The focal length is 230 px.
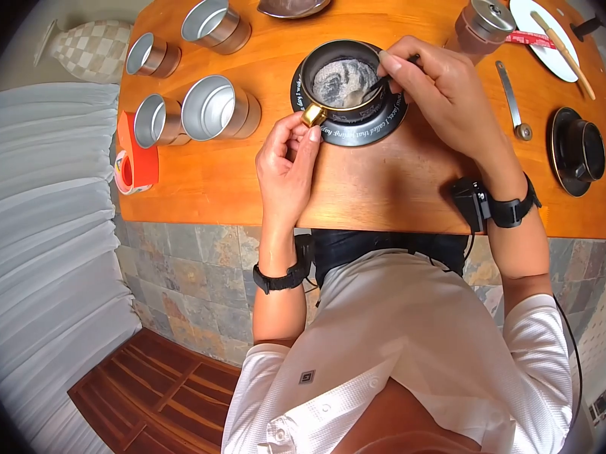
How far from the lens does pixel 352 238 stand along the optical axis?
0.497 metres

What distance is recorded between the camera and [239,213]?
0.344 m

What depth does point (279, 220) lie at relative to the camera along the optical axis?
0.863ft

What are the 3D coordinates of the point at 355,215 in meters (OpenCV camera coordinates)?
(0.067, -0.014, 0.295)

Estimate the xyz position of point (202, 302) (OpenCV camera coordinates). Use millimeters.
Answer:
(-757, 558, 1551)

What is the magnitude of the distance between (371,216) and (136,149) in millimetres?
397

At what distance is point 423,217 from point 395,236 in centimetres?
19.3

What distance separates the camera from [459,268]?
0.453 metres

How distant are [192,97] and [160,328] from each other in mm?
2560

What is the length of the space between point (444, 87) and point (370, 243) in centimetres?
38.4

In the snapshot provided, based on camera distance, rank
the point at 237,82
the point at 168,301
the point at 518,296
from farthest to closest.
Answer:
the point at 168,301, the point at 237,82, the point at 518,296

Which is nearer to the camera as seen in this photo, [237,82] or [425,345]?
[425,345]

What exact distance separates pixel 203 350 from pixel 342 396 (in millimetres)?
2145

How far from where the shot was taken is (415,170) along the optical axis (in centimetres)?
25.8

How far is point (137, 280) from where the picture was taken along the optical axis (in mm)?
1854

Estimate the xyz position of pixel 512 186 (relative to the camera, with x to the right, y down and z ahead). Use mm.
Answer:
(191, -38, 145)

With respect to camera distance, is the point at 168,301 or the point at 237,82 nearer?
the point at 237,82

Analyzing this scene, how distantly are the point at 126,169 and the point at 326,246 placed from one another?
471 millimetres

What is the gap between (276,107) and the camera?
28.7 centimetres

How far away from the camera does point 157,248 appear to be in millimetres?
1557

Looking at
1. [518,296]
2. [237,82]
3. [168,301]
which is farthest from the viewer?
[168,301]

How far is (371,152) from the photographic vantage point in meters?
0.267
